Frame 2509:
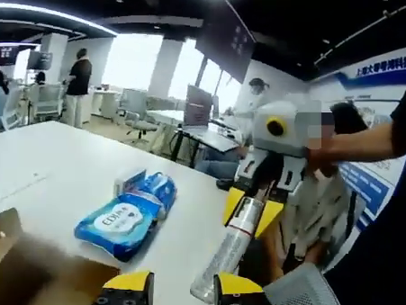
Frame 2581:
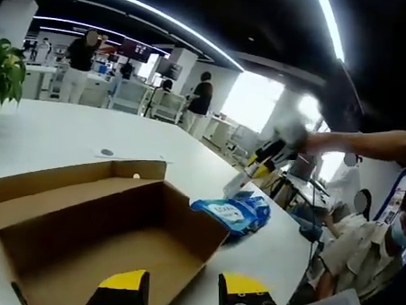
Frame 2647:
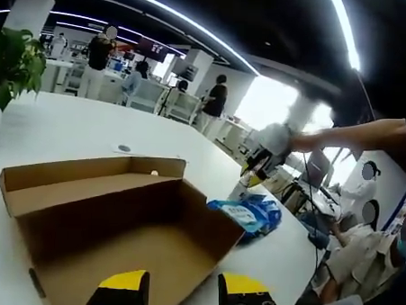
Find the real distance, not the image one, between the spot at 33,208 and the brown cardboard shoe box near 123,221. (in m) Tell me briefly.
Around 0.154 meters.
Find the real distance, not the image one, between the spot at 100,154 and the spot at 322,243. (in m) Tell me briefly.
roughly 0.870 meters
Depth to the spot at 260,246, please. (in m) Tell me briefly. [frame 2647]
Roughly 0.428 meters from the viewpoint.
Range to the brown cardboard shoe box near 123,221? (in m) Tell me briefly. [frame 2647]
I'd say 0.268 meters.
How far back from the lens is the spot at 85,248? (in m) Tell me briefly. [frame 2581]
The spot at 85,248 sits about 0.210 meters away.
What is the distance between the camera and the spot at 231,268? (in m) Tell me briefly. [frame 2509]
Roughly 0.152 meters from the viewpoint.
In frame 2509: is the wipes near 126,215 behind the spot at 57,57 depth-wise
No.
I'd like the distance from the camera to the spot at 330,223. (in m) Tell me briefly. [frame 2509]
0.688 meters.
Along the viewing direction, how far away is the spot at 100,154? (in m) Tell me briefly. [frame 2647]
Close to 0.450 meters.
